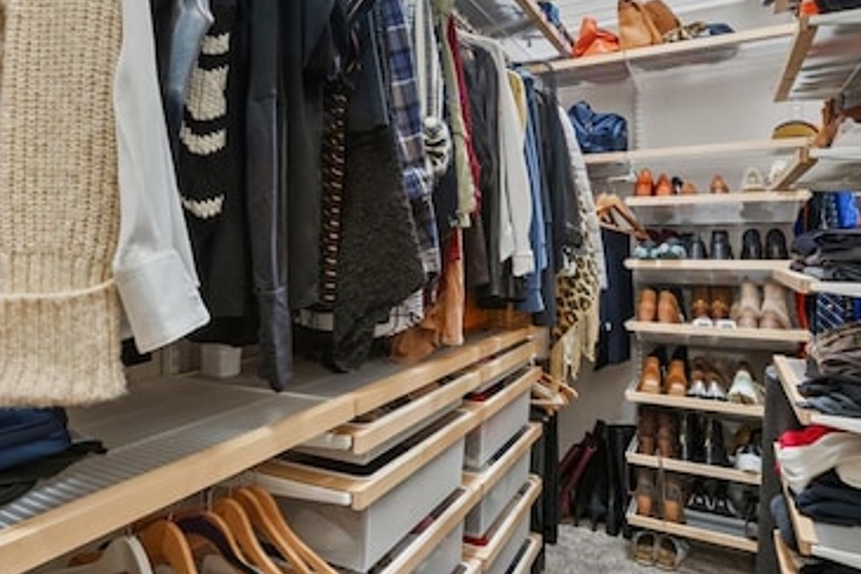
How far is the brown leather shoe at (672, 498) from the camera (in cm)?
245.7
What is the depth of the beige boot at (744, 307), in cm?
243.2
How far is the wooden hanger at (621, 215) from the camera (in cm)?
260.1
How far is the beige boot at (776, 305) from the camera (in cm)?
238.1
